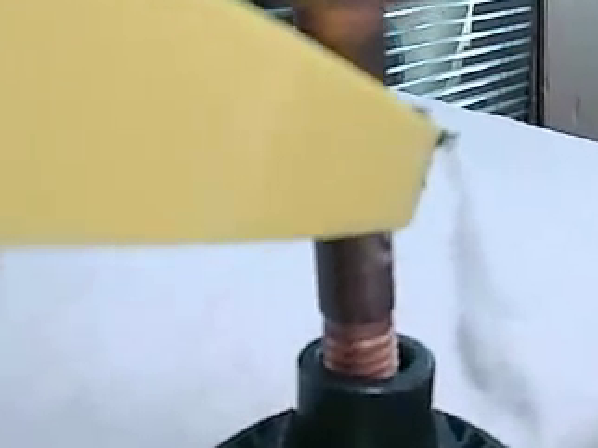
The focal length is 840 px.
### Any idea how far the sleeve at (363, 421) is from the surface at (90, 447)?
16.5 centimeters

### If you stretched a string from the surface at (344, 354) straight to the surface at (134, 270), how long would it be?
26.3 centimeters

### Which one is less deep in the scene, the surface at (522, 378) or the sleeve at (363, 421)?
the sleeve at (363, 421)

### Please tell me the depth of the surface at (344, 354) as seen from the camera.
11.5 centimeters

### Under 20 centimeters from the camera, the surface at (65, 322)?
no

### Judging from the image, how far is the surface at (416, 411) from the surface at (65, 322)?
23.6 centimeters

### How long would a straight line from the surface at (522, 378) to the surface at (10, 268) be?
22.0 centimeters

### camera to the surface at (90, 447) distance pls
25.7 centimeters

